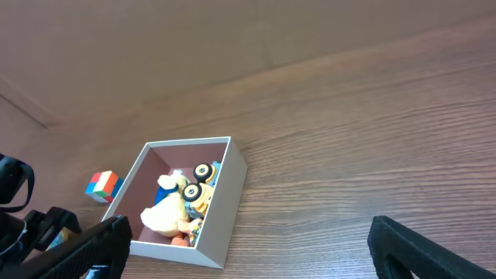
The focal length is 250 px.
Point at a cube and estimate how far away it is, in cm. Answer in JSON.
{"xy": [105, 183], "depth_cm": 53.4}
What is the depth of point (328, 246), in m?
0.351
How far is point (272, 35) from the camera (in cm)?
62.3
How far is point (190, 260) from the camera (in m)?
0.375
